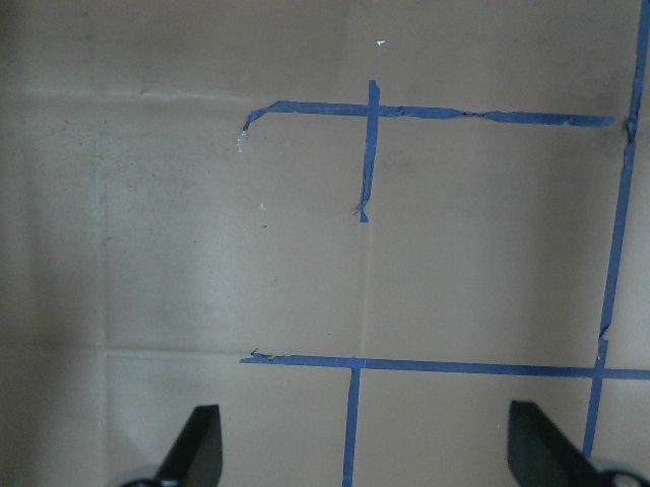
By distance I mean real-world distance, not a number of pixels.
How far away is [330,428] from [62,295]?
29.0cm

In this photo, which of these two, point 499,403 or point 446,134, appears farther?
point 499,403

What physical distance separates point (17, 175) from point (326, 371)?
34.3 cm

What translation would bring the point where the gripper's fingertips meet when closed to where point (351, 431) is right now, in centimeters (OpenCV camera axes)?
(1.3, 13.1, 31.2)

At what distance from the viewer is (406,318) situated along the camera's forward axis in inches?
17.89

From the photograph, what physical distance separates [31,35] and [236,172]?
216 millimetres

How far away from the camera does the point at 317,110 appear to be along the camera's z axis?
1.395 ft

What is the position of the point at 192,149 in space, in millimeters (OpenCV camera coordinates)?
(-123, -86, 430)

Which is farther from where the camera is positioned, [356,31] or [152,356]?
[152,356]

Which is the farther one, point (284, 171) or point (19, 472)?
point (19, 472)

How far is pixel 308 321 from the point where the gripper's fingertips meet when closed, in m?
0.297

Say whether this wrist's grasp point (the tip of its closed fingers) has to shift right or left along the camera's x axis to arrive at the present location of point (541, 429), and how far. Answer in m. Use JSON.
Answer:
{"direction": "right", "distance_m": 0.045}

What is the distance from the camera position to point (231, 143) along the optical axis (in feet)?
1.409

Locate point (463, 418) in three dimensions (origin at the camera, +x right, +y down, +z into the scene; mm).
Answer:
(136, 174, 470)

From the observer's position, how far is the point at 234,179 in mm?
434

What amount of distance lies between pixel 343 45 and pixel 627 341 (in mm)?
390

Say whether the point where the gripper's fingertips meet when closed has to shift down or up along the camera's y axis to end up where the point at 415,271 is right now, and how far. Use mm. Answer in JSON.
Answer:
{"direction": "up", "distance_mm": 31}

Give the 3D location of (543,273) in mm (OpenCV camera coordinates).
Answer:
(206, 28, 448)

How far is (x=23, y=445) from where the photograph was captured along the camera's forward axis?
1.553ft

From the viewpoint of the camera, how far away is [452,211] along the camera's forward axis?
0.439 m

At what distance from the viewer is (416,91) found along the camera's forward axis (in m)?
0.423

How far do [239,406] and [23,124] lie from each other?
1.088 ft

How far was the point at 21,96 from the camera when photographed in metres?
0.423

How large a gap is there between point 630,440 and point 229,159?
1.592 ft

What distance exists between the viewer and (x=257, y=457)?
0.476 metres
